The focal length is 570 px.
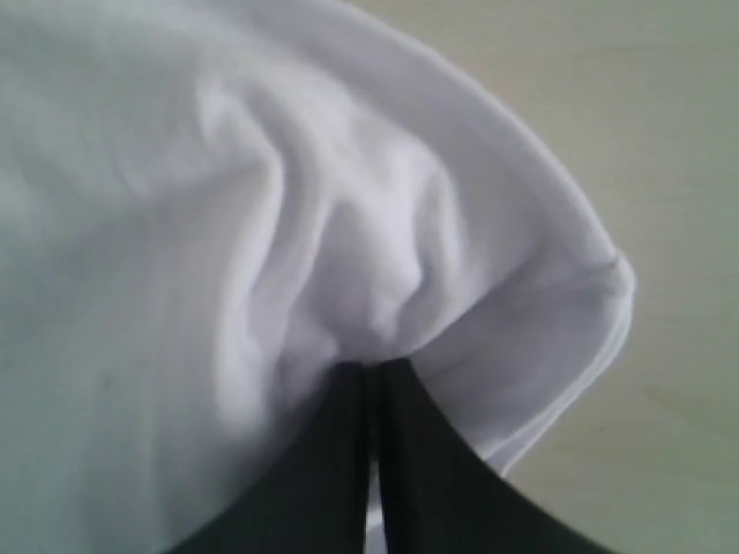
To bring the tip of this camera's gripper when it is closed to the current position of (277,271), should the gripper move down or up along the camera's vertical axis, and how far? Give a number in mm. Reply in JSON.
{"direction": "up", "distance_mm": 30}

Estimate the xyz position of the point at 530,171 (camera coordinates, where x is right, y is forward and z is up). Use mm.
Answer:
(31, 109, 15)

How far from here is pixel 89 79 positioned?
10.7 centimetres

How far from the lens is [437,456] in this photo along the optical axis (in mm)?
81

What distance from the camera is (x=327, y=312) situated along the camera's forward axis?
0.375 feet

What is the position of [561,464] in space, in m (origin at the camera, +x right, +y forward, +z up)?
(0.042, 0.125, -0.047)

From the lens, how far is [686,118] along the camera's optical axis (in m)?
0.108

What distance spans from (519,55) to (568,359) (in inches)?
2.36

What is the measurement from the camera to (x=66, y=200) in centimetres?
11.1

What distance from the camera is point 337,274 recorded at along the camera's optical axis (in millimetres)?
112

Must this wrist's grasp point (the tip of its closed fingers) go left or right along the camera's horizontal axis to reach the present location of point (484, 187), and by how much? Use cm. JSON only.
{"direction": "right", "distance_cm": 2.1}

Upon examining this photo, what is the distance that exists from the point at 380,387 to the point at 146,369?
4.9cm

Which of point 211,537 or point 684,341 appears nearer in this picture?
point 211,537

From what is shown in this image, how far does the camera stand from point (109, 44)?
4.16 inches

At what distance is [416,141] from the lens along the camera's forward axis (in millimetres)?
109

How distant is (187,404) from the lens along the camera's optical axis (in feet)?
0.383

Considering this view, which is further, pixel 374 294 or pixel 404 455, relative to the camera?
pixel 374 294

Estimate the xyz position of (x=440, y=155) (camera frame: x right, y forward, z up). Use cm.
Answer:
(1.4, 11.0, 1.8)

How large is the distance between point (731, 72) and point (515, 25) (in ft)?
0.133

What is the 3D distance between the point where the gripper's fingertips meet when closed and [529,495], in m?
0.041

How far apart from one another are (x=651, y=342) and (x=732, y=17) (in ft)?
0.207

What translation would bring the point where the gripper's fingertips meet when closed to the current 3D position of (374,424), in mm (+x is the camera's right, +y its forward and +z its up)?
(0, -15, 2)

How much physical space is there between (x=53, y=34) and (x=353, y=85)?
0.185 feet

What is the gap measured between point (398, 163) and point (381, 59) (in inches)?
0.76
